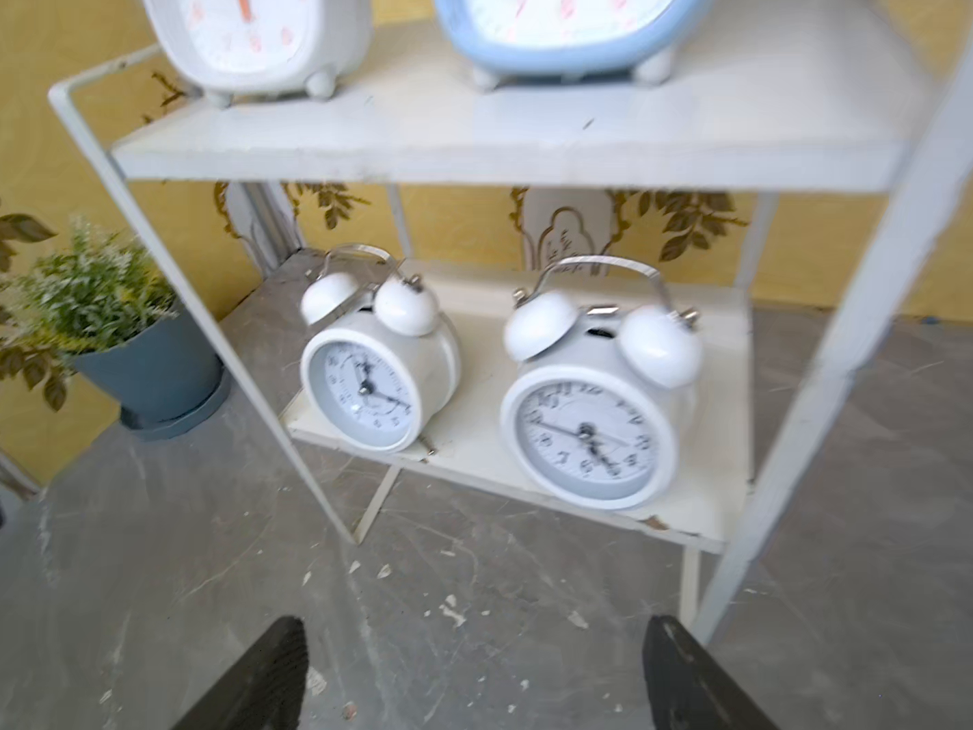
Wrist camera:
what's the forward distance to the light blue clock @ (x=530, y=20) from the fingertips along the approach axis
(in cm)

11.6cm.

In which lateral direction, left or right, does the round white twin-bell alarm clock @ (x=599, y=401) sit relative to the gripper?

Right.

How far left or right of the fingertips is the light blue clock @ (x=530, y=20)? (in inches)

0.8in right.

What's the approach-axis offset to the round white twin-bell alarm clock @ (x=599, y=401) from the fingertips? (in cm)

11.1cm.

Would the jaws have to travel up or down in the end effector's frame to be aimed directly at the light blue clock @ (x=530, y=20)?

Up.

